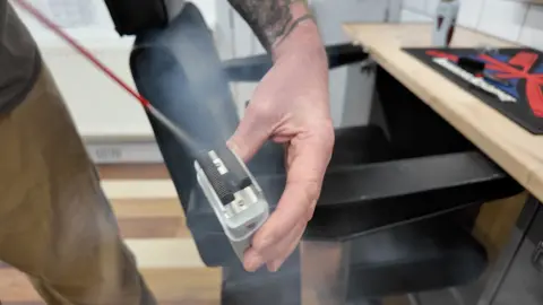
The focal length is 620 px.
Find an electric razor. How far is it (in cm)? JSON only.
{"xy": [232, 195], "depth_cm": 40.5}
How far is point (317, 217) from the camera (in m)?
0.48
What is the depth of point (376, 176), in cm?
49.6
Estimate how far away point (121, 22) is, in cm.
49.1
